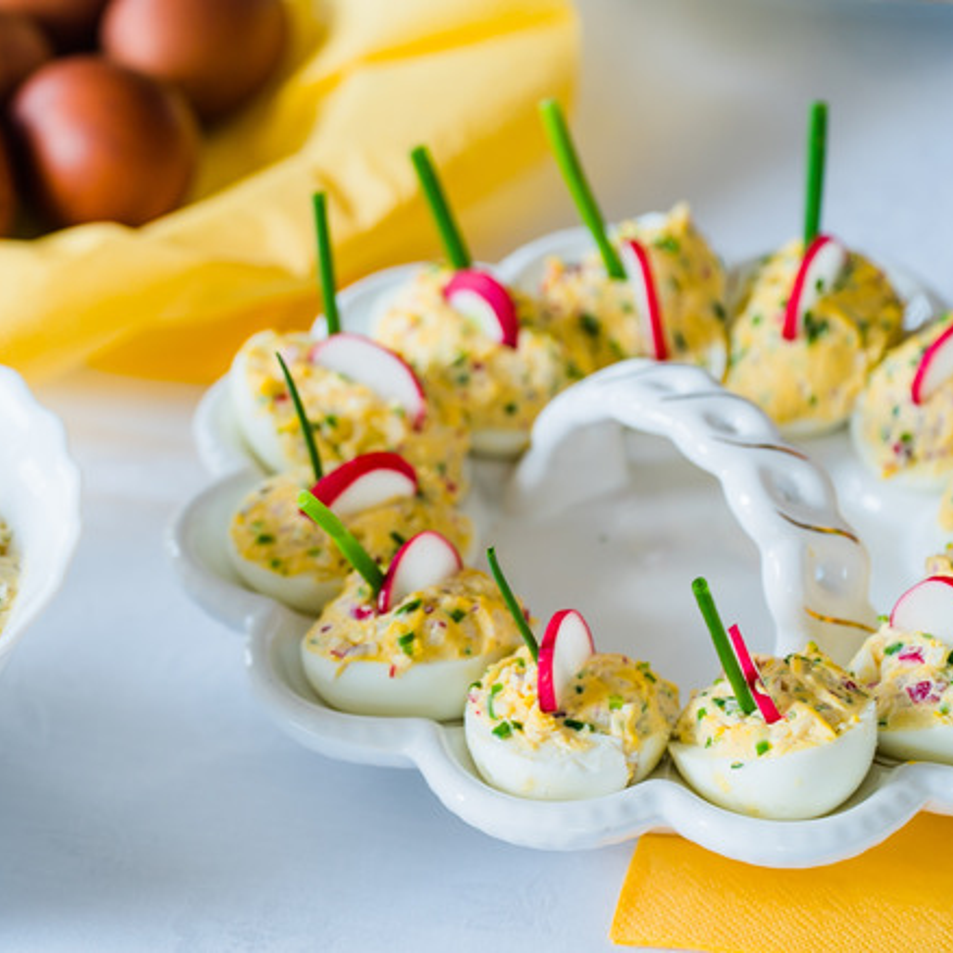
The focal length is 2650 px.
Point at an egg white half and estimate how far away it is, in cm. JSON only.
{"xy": [784, 775], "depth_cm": 52.4}
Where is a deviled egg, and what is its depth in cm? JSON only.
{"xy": [357, 503], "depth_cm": 59.2}
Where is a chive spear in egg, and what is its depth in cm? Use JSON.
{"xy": [817, 240], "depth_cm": 65.8}
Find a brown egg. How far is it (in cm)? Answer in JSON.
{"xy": [105, 142], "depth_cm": 71.9}
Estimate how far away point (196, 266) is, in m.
0.70
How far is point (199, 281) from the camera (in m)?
0.70
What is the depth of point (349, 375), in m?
0.63
